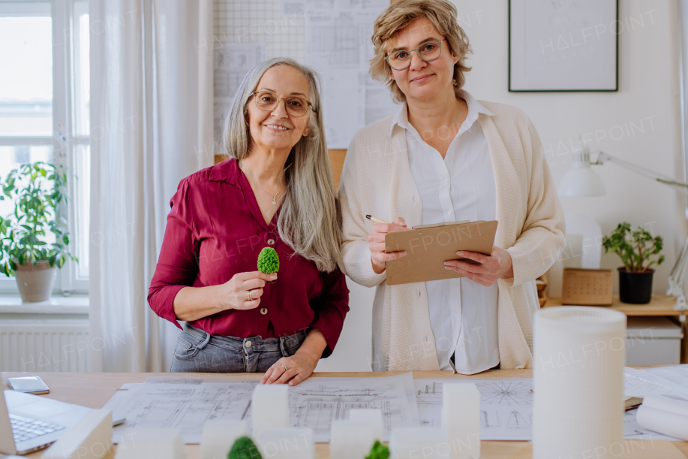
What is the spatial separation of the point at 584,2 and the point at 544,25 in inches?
8.9

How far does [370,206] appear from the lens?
6.16ft

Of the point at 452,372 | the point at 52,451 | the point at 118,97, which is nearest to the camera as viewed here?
the point at 52,451

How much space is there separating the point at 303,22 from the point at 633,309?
6.85 feet

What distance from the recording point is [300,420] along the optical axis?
1.37 metres

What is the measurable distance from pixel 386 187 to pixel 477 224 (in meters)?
0.38

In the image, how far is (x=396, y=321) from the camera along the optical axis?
182cm

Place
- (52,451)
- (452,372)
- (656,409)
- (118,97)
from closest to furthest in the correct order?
1. (52,451)
2. (656,409)
3. (452,372)
4. (118,97)

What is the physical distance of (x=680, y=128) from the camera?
3.06 meters

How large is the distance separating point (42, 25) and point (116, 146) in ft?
3.36

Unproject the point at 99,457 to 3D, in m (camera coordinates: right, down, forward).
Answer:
(-0.46, 0.42, 1.20)

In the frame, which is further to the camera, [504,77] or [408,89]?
[504,77]

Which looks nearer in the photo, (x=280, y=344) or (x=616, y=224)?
(x=280, y=344)

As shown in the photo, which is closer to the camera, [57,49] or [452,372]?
[452,372]

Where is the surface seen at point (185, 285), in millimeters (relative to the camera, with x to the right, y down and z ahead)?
(-451, 157, 1806)

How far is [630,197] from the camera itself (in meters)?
3.18

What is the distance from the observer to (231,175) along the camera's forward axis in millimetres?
1788

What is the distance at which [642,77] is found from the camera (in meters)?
3.12

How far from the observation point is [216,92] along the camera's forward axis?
3.15m

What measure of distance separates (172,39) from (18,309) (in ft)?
5.30

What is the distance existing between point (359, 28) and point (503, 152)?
1.55 metres

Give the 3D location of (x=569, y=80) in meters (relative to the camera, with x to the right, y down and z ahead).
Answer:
(1.14, -0.75, 3.11)

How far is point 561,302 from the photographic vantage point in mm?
2914
